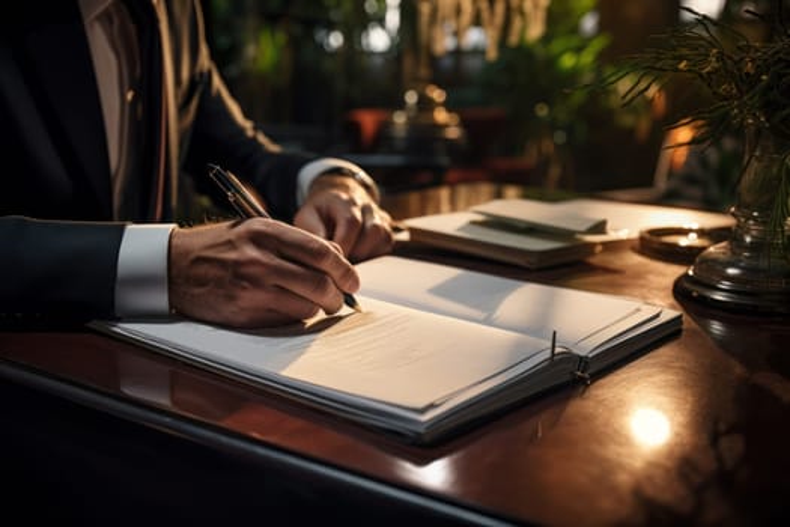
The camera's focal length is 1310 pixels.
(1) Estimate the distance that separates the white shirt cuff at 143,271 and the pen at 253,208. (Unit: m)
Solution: 0.104
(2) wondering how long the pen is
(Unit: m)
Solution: 0.153
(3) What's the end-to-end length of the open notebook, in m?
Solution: 0.375
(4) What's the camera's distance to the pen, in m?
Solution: 0.968
